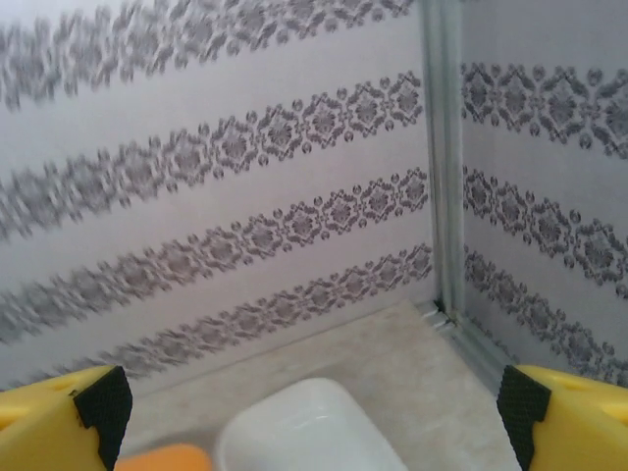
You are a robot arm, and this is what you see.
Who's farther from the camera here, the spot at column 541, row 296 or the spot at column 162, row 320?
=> spot at column 162, row 320
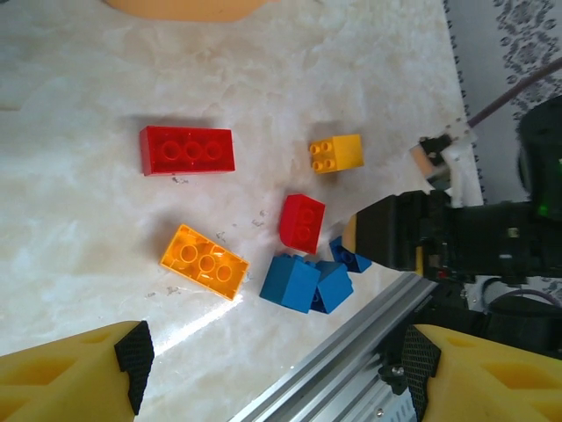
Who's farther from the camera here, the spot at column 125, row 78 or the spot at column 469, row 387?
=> spot at column 125, row 78
